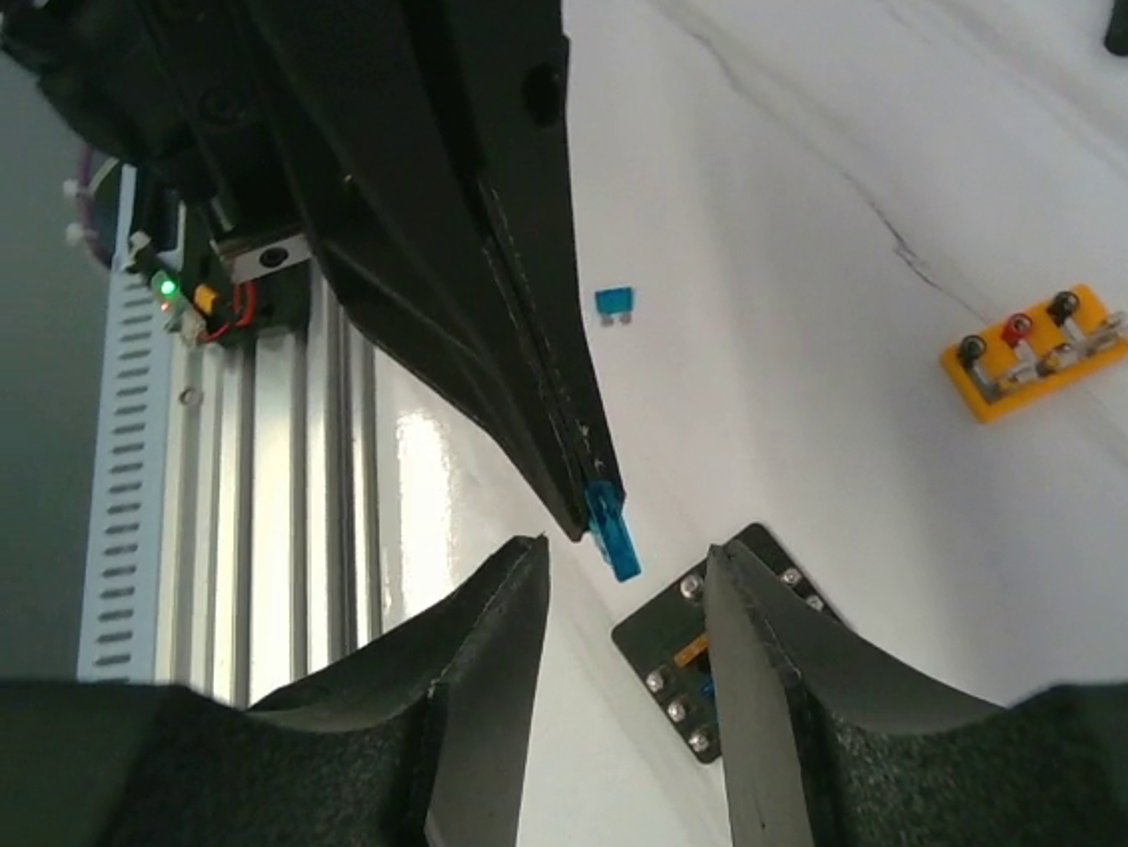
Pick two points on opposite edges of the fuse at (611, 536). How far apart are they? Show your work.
Real span ≈ 2.0 cm
Edges: (597, 481), (623, 581)
Span in the image = √((623 - 597)² + (581 - 481)²) = 103 px
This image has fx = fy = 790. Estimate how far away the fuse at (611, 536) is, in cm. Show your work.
Distance = focal length × real span / span in the image = 790 × 2.0 / 103 = 15.3 cm
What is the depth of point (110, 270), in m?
0.450
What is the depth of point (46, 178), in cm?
47.9
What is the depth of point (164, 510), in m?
0.398
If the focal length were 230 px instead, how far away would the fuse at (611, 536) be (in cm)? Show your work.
Distance = focal length × real span / span in the image = 230 × 2.0 / 103 = 4.5 cm
